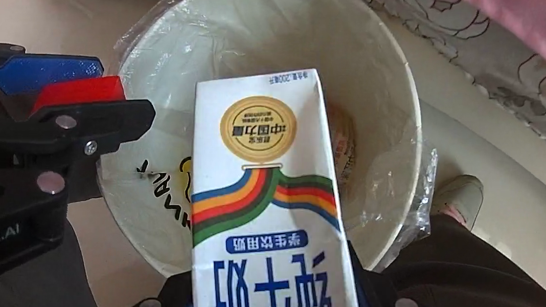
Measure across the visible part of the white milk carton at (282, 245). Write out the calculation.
Physical span ≈ 4.7 cm
Edges: (192, 259), (345, 237)
Span in pixels = √((345 − 192)² + (259 − 237)²) = 155 px
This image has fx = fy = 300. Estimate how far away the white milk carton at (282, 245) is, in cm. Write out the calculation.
Depth = focal length × physical span ÷ span in pixels = 300 × 4.7 ÷ 155 = 9.1 cm
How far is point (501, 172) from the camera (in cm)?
42.5
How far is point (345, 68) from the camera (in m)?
0.293
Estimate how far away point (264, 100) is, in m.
0.109
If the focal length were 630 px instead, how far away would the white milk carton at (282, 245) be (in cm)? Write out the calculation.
Depth = focal length × physical span ÷ span in pixels = 630 × 4.7 ÷ 155 = 19.1 cm
